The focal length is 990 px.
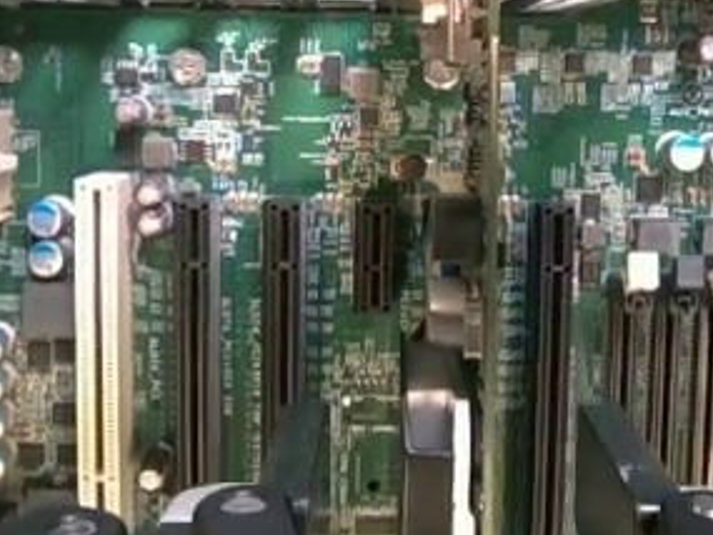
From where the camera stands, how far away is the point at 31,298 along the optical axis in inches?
9.05

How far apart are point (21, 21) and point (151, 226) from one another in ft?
0.18

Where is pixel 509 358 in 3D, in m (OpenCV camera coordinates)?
(0.036, 0.021, 0.235)

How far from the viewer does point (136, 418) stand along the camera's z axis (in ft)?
0.77

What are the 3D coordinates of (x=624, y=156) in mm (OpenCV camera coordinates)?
(63, -26, 228)

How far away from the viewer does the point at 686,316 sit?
229mm

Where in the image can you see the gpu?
(441, 388)

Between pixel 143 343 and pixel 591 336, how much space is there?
105 mm

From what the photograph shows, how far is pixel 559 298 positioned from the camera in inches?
8.89

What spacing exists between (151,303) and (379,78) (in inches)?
2.92

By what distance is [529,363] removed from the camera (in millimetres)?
234

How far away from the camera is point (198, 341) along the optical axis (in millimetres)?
231

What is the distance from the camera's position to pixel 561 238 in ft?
0.74

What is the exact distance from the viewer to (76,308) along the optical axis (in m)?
0.22
